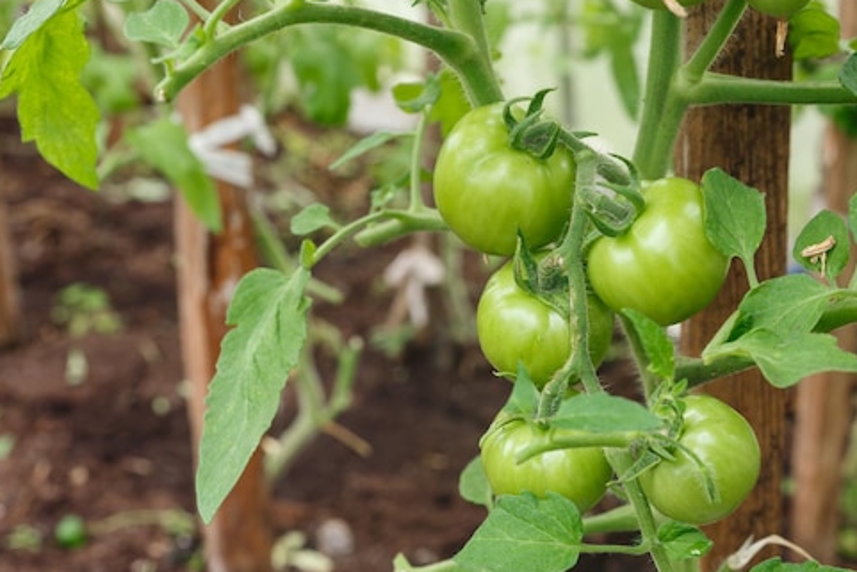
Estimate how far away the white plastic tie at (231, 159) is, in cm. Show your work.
Endpoints: (204, 169), (271, 132)
Real size ≈ 10.4 cm
Size in the image = sqrt((271 - 204)^2 + (169 - 132)^2) = 77 px
Focal length ≈ 1100 px
Depth = focal length * real size / size in the image = 1100 * 10.4 / 77 = 148.6 cm
